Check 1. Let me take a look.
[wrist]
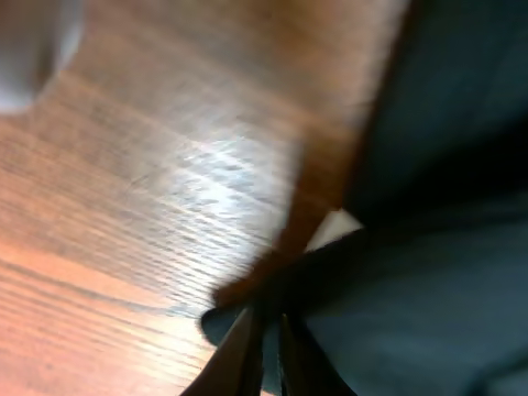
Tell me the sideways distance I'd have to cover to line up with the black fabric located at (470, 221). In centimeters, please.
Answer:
Taken left-right from the claw, the black fabric located at (470, 221) is located 4.8 centimeters to the right.
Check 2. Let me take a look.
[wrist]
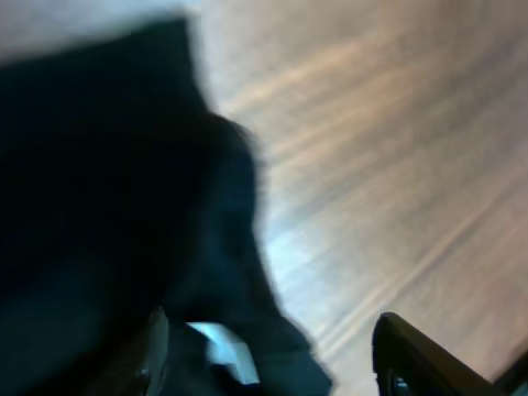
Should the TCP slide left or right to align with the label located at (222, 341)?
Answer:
Aligning the TCP with the label located at (222, 341) requires a shift to the left.
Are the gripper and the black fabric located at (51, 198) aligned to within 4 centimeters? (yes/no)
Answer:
No.
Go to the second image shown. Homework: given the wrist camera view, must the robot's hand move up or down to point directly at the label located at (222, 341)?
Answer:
The gripper, to aim squarely at the label located at (222, 341), must move in the image down.
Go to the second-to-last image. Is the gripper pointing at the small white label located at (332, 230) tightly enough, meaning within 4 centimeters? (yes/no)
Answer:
Yes.
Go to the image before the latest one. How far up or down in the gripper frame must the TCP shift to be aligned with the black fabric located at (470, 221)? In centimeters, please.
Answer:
In the wrist camera image, the vertical offset of the black fabric located at (470, 221) from the gripper's pointing line is 3.0 centimeters up.
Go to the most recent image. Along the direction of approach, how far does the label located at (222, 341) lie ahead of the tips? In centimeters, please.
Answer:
The forward offset of the label located at (222, 341) from the gripper's fingertips along the gripper's axis is 8.3 centimeters.
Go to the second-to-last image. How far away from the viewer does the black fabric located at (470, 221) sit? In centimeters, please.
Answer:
The photo places the black fabric located at (470, 221) at a depth of 8.5 centimeters.
